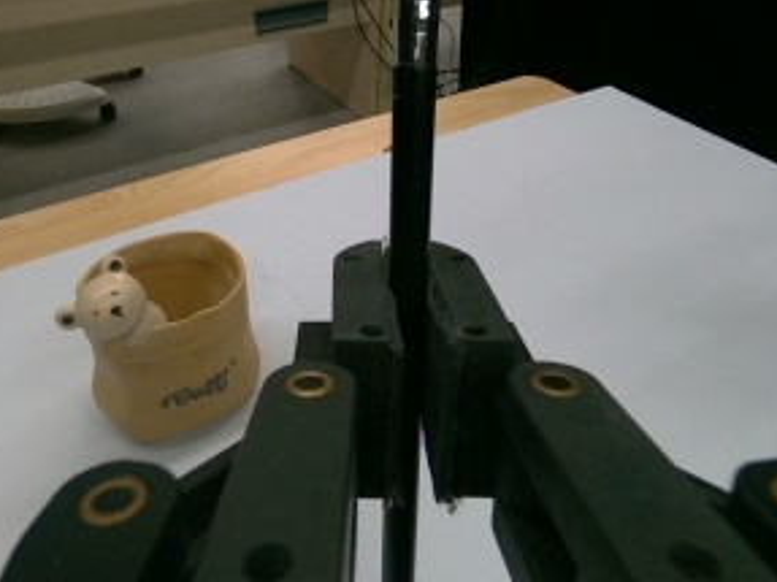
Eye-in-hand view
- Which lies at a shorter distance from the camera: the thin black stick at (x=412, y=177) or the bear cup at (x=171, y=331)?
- the thin black stick
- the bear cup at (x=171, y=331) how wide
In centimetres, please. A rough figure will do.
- 7 cm
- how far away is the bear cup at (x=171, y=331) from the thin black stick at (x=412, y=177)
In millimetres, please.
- 187 mm
